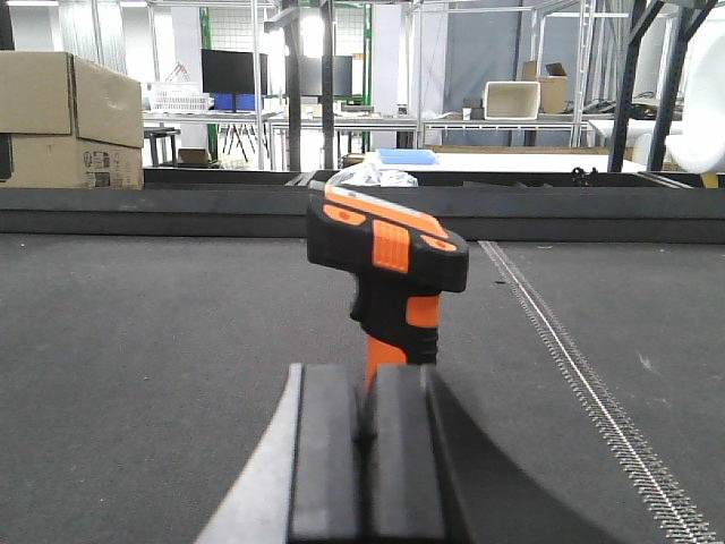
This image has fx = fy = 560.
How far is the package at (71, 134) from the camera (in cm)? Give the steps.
Actual size ~ 21.6 cm
Edge pixels: (71, 56), (71, 187)
Size in pixels = 187 - 56 = 131 px
Distance from the camera = focal length * actual size / size in pixels = 560 * 21.6 / 131 = 92.3 cm
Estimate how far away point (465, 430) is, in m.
0.096
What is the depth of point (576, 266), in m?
0.795
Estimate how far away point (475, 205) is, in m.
0.916
